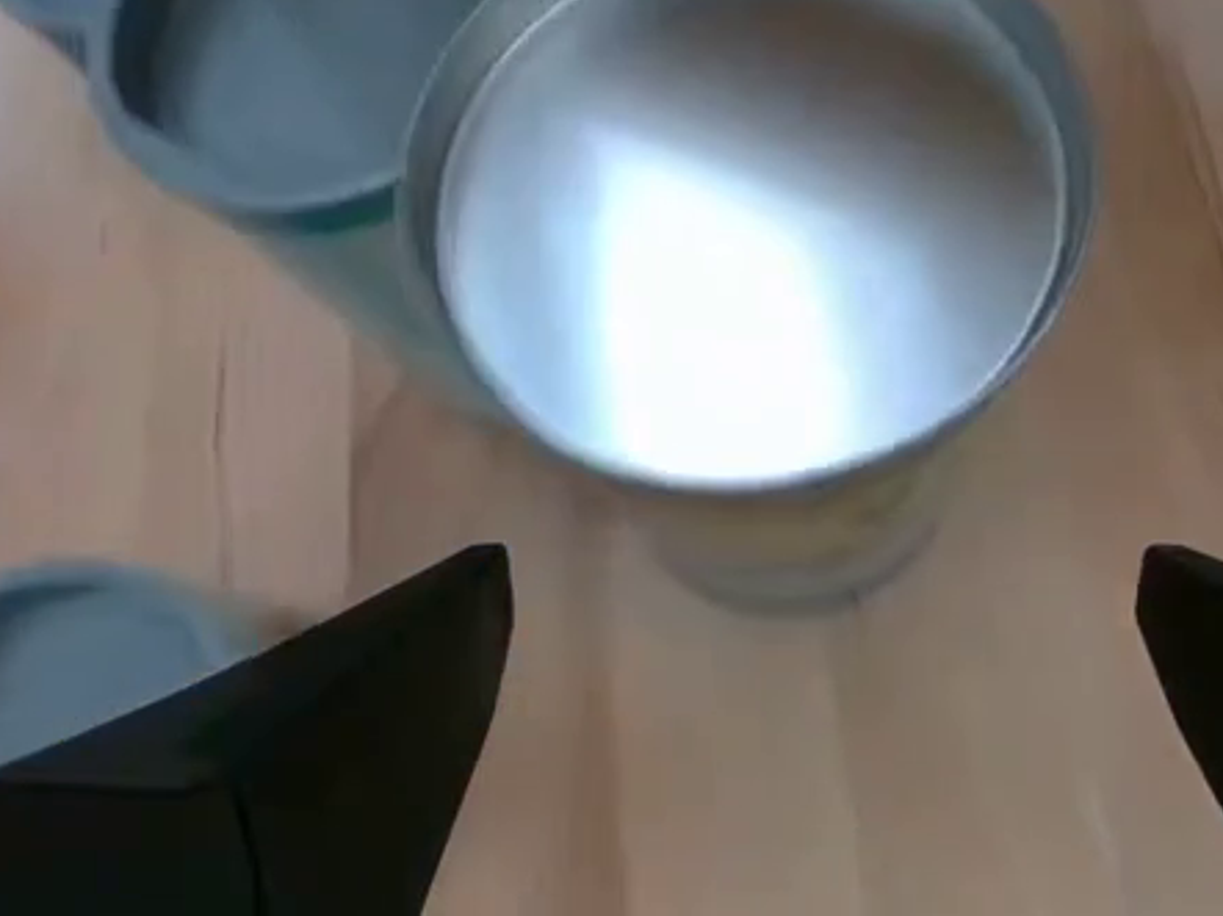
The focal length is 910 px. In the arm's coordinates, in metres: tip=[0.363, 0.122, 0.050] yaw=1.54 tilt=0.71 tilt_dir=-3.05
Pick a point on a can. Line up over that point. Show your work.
Can: at (756, 283)
Spot straight below the gripper: (837, 577)
Gap right in the image ~ -0.006 m
Gap up in the image ~ 0.021 m
Image right, in the arm's axes = (cos(yaw), sin(yaw)) = (cos(1.54), sin(1.54)) = (0.031, 1.000)
Image up, in the arm's axes = (-sin(yaw), cos(yaw)) = (-1.000, 0.031)
Move = gap right * image right + gap up * image up = -0.006 * (0.031, 1.000) + 0.021 * (-1.000, 0.031) = (-0.021, -0.005) m
Target = tip + move = (0.363, 0.122) + (-0.021, -0.005) = (0.342, 0.117) m
Length of the move = sqrt((-0.021)**2 + (-0.005)**2) = 0.022 m
Lined up already (within 0.02 m)? 0.022 >= 0.02, so no
